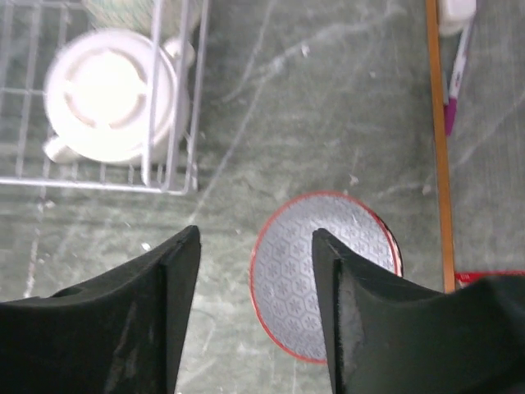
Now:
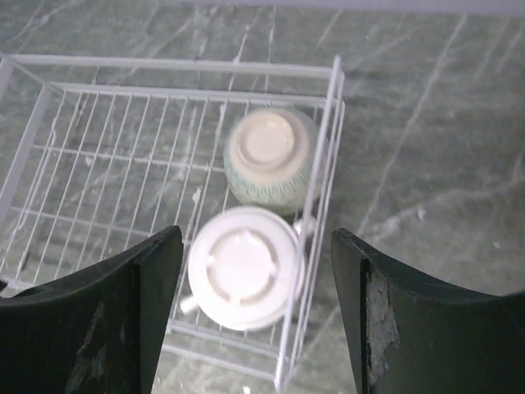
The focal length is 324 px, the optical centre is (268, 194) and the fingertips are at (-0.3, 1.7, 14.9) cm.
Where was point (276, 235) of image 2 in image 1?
[142, 54]
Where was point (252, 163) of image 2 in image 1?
out of view
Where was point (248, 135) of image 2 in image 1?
out of view
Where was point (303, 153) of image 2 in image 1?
out of view
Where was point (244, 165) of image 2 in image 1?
out of view
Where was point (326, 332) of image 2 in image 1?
[220, 176]
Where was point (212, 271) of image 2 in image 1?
[72, 98]
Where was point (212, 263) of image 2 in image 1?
[71, 88]
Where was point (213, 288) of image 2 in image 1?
[76, 116]
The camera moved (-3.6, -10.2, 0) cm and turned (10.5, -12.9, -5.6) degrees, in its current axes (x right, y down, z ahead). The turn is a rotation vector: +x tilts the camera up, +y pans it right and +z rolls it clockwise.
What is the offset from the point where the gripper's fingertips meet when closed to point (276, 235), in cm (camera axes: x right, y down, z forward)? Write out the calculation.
Same point in image 1: (142, 54)
Lens distortion: small
Without the rotation = (142, 54) rotated by (-10.5, 12.9, 5.6) degrees = (235, 119)
Shift in y = 119 − 235 = -116 px
Pixels from centre = 119 − 194 = -75 px
Depth = (focal length × move down − pixels from centre × move ahead) / shift = (324 × (-10.2) − (-75) × 0) / (-116) = (-3304.8 − 0) / (-116) = -3304.8 / (-116) = 28.5 cm
Right of the camera = (x − centre x) × depth / focal length = (276 − 268) × 28.5 / 324 = 0.7 cm
Down from the camera = (y − centre y) × depth / focal length = (235 − 194) × 28.5 / 324 = 3.6 cm
Offset = (right, down, depth) − fingertips = (0.7, 3.6, 28.5) − (-0.3, 1.7, 14.9) = (1.0, 1.9, 13.6) cm
Would the fingertips close on that exact spot? no
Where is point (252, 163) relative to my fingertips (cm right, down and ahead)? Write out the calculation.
Same point in image 1: out of view, so can't triangulate
Depth by eye ≈ 28.7 cm
Right of the camera = (x − centre x) × depth / focal length = (252 − 268) × 28.7 / 324 = -1.4 cm
Down from the camera = (y − centre y) × depth / focal length = (163 − 194) × 28.7 / 324 = -2.7 cm
Offset = (right, down, depth) − fingertips = (-1.4, -2.7, 28.7) − (-0.3, 1.7, 14.9) = (-1.1, -4.4, 13.8) cm
Would the fingertips close on that exact spot? no
